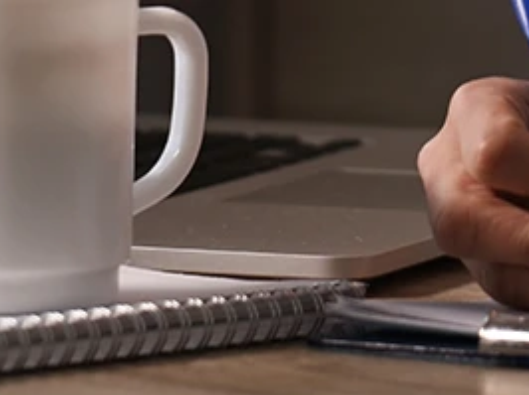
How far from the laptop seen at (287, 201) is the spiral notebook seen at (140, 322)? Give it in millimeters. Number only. 319
